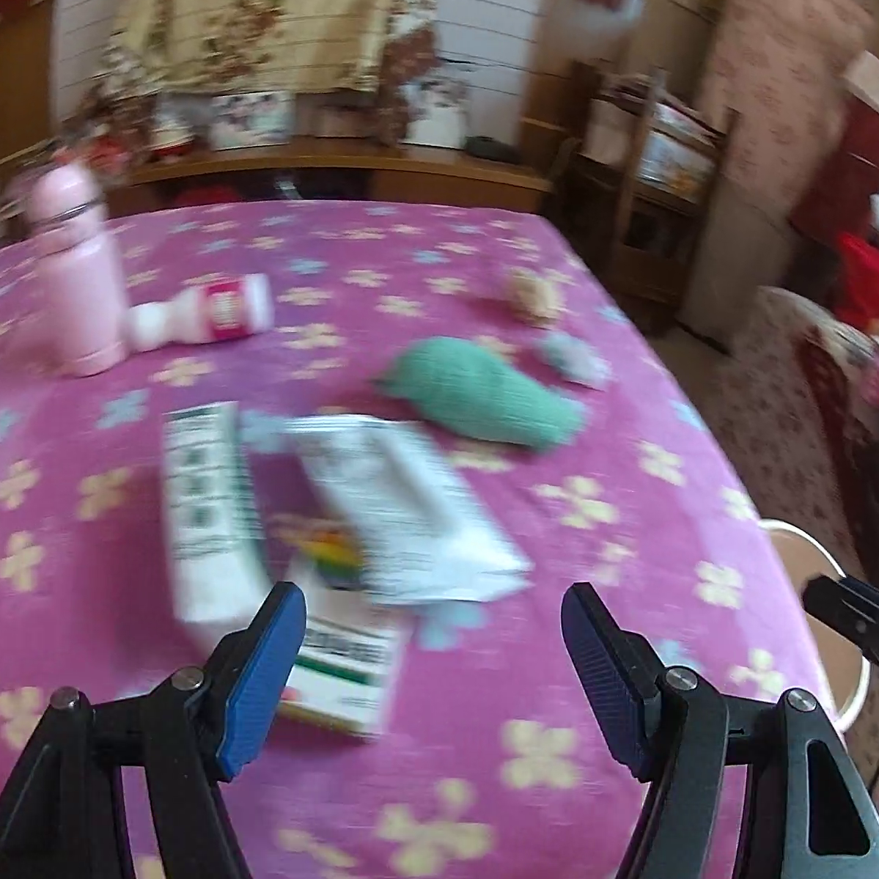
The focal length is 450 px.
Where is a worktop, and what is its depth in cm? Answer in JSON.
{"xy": [504, 812], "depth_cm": 15.4}
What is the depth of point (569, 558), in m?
0.246
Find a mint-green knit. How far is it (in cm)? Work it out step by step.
Location: (482, 403)
Endpoints: (401, 353), (565, 443)
Span in the image = √((565 − 401)² + (443 − 353)²) = 187 px
Physical span ≈ 12.0 cm
Distance = focal length × physical span ÷ span in the image = 450 × 12.0 ÷ 187 = 28.9 cm
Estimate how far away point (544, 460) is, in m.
0.294
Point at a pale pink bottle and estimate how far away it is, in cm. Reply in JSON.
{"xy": [75, 278], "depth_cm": 22.2}
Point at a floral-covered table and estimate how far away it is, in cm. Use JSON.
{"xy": [504, 776], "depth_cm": 16.5}
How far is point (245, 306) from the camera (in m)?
0.300
